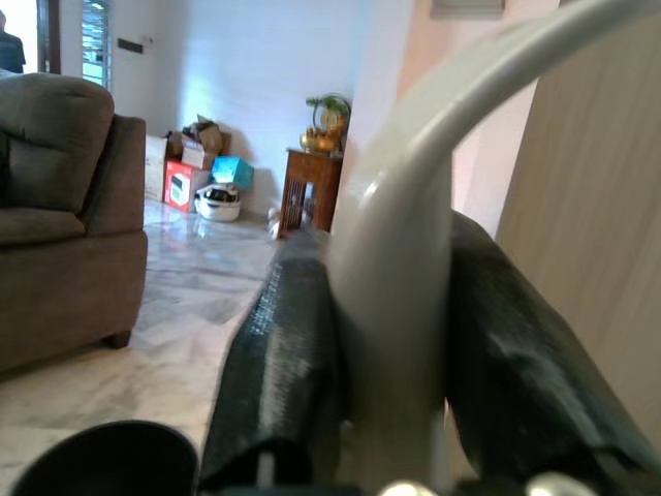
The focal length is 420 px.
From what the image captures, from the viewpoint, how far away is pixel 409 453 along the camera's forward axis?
0.073 meters

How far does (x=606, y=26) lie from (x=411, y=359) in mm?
80

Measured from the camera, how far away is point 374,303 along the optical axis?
2.48 inches

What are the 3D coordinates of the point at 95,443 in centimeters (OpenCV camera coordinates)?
(-45.6, 38.9, 80.8)

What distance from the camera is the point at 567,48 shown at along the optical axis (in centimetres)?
8.7

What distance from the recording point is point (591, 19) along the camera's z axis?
0.278 feet

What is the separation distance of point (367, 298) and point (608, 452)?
0.044 meters

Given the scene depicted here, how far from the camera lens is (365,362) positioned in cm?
6.7

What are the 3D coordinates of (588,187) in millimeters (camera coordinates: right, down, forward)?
(388, -84, 626)

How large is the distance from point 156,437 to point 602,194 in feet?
2.988

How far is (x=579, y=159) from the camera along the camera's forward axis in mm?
628

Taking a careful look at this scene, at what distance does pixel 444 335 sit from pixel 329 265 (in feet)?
0.070

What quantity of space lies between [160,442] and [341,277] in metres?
0.932

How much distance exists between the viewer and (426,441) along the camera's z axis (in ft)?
0.237

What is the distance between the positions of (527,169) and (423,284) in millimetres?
689

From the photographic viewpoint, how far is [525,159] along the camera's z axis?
0.668 metres

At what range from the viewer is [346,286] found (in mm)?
65

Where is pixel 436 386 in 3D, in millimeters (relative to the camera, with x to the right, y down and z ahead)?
(18, 24, 69)
